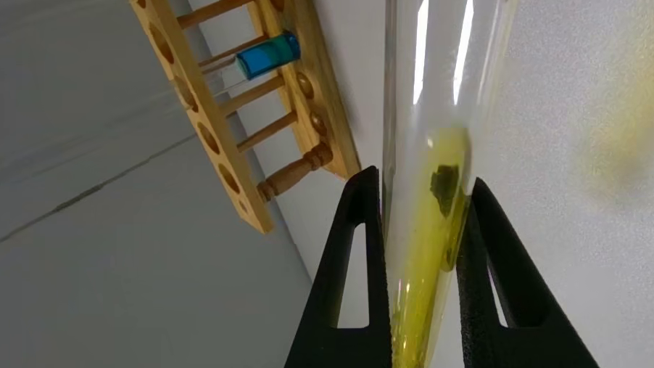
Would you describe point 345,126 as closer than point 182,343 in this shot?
Yes

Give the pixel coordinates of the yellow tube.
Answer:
[436, 181]

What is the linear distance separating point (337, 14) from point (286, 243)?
0.409 m

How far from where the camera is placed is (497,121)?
211 mm

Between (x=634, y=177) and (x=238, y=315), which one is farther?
(x=238, y=315)

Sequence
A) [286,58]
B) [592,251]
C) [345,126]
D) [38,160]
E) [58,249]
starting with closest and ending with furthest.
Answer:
[592,251], [286,58], [345,126], [38,160], [58,249]

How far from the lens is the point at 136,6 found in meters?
0.256

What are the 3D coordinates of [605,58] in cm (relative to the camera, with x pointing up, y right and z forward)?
(4.3, 9.6, 15.3)

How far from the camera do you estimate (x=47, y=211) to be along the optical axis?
0.461m

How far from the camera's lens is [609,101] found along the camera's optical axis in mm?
160

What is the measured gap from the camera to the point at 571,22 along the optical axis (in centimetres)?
15.7

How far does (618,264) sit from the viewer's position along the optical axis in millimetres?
193

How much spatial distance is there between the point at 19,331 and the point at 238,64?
37.6 centimetres

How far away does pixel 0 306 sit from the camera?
0.465 metres

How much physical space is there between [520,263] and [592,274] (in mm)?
149

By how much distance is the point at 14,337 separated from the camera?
1.576ft

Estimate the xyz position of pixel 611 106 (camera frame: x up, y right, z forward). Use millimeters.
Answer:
(28, 103, 159)

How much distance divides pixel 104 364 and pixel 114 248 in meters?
0.141
